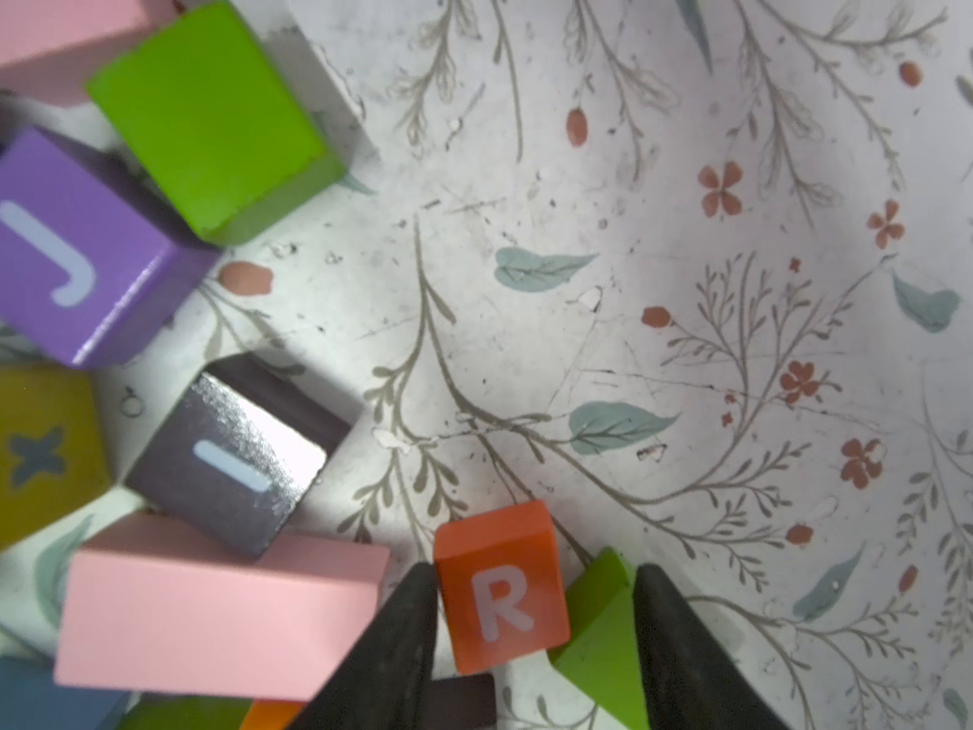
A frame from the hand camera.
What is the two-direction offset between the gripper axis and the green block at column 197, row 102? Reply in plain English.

Needs 0.063 m to the left and 0.094 m up to point at the green block at column 197, row 102.

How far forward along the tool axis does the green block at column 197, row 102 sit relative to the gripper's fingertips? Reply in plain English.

Approx. 0.023 m.

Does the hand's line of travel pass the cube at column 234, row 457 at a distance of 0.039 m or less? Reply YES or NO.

NO

